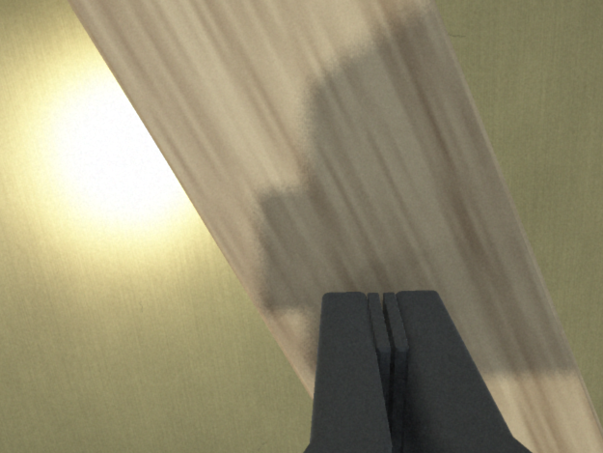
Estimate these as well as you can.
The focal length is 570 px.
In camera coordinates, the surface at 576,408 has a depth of 4.2 in.
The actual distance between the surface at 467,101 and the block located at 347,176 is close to 0.8 in.
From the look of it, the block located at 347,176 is 3.5 in from the camera.
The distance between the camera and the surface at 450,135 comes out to 3.4 in.
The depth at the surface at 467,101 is 3.3 in.
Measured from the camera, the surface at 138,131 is 5.6 in away.
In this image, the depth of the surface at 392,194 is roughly 3.5 in.
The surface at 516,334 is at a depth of 3.9 in.
